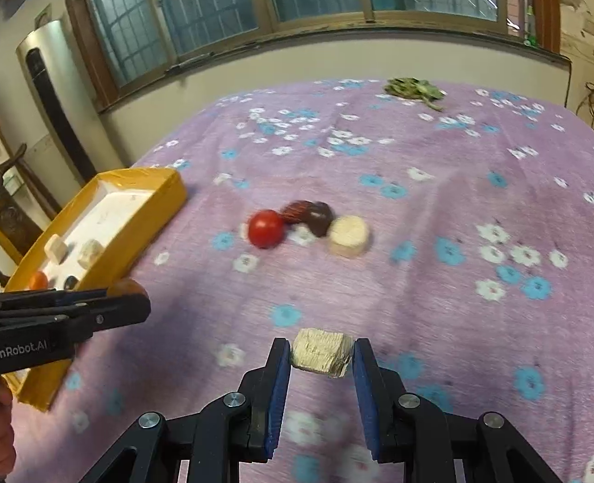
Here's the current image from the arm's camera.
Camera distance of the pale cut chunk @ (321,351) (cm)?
10.4 cm.

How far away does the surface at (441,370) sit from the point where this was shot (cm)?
13.2 cm.

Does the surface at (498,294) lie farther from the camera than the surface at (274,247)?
No.

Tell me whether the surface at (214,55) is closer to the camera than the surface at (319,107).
No.

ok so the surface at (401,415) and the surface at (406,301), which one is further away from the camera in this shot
The surface at (406,301).

